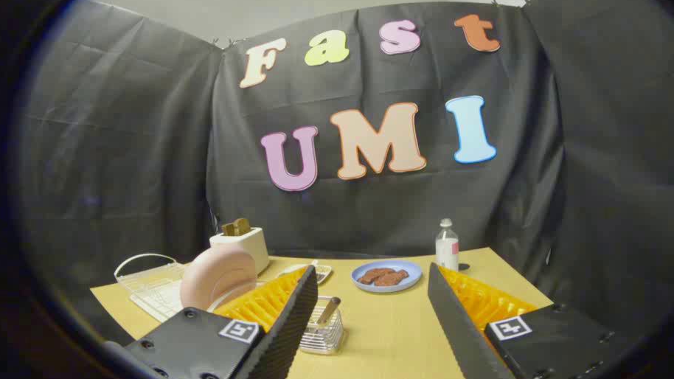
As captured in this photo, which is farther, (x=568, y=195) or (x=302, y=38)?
(x=302, y=38)

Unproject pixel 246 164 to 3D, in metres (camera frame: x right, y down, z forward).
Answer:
(-0.445, -0.130, 1.117)

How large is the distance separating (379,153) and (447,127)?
297 millimetres

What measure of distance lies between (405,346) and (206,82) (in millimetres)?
1459

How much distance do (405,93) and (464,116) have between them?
0.26 metres

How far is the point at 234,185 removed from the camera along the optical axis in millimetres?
1143

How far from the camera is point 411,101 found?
2.842 ft

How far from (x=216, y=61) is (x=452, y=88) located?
4.162ft

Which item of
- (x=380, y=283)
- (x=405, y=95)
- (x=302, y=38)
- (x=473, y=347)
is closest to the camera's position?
(x=473, y=347)

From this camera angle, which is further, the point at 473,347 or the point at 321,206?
the point at 321,206

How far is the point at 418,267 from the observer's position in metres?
0.63

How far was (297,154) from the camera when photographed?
1.05 m

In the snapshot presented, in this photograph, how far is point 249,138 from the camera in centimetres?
110.9

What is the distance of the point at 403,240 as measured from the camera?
921mm

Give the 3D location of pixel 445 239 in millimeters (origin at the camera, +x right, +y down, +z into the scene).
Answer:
(266, 148, 552)

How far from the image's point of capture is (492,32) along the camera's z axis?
2.241 ft

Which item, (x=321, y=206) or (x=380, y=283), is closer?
(x=380, y=283)

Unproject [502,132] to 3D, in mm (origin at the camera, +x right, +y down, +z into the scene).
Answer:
(615, -244, 728)

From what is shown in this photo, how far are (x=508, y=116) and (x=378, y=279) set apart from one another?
2.673 ft

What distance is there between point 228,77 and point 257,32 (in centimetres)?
37.6

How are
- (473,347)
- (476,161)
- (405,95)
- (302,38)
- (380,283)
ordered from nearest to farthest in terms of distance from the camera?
(473,347) → (380,283) → (476,161) → (405,95) → (302,38)

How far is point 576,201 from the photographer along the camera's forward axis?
56.2cm

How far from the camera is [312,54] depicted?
0.99 meters
